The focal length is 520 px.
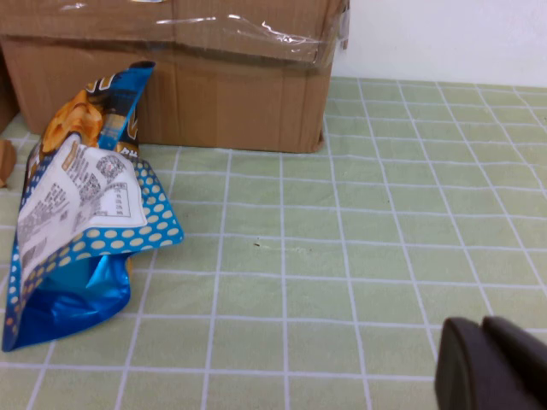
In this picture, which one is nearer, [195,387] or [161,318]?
[195,387]

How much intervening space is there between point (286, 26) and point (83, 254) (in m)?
0.240

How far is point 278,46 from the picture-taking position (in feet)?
1.401

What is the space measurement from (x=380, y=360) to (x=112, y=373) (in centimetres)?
17.1

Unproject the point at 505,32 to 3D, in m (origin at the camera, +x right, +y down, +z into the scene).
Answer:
(0.279, -0.220, 0.625)

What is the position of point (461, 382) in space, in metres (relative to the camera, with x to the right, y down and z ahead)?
(0.036, 0.032, 0.100)

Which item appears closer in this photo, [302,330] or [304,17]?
[302,330]

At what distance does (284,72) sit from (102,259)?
228mm

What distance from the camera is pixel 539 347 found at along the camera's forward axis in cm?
9.9

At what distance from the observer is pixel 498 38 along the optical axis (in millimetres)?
631

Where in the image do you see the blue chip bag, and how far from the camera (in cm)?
[76, 222], 32.4 cm

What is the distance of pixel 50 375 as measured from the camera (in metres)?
0.318

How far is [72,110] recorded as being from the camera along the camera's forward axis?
1.295 ft

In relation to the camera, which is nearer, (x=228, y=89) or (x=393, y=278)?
(x=393, y=278)

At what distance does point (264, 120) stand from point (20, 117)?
0.252m

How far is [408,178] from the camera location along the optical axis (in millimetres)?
501

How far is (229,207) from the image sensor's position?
0.450m

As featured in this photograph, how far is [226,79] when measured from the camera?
45.7 cm
